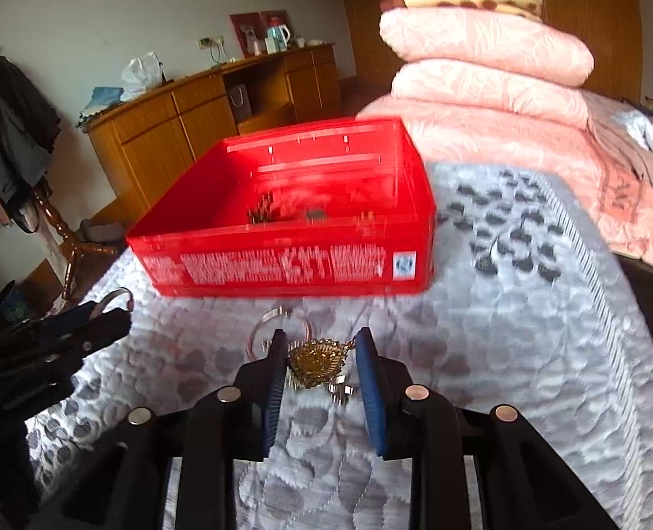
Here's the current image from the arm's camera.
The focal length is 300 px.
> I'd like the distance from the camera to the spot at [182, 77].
66.4 in
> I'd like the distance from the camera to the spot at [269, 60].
72.9 in
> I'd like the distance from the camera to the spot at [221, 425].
2.4 in
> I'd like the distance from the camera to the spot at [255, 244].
7.7 in
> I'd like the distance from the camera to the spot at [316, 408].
6.4 in
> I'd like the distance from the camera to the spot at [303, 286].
8.6 in
